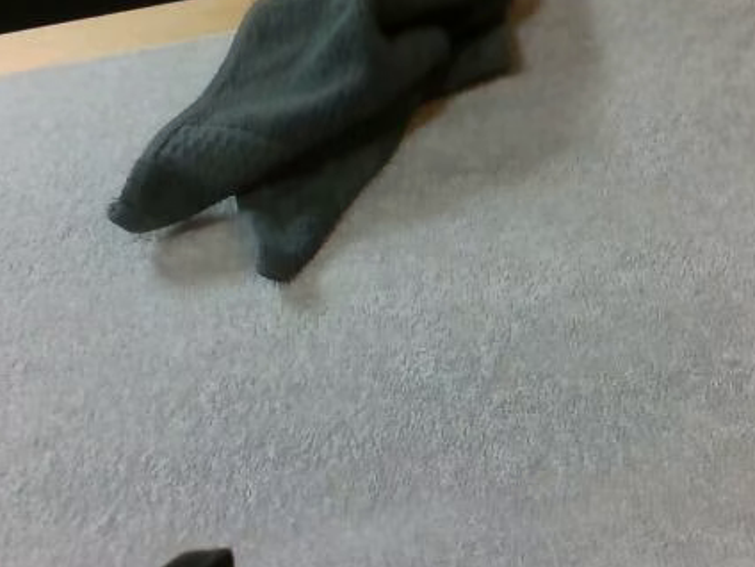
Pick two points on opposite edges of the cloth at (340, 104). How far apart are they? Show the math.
Actual size ≈ 10.6 cm
Edge pixels: (250, 11), (390, 156)
Size in the image = √((390 - 250)² + (156 - 11)²) = 202 px
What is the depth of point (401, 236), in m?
0.49
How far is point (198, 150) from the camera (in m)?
0.49
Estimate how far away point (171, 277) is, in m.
0.50
